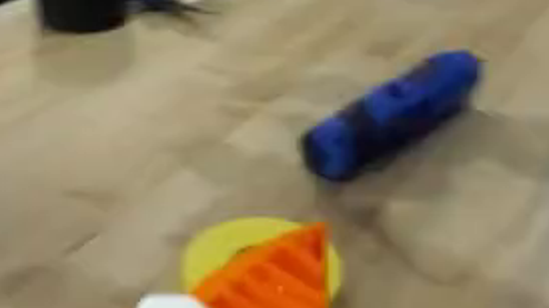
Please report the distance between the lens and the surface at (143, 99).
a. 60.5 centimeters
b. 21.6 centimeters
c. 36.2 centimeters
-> a.
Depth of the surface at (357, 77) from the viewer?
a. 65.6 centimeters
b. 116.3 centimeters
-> a.
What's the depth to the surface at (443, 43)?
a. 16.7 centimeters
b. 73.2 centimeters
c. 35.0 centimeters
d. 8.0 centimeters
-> b.
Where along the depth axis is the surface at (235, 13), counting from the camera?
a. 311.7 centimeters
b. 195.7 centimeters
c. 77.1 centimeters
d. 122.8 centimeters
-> c.
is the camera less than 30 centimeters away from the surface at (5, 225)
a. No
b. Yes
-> a.
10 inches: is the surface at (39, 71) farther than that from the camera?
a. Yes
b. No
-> a.
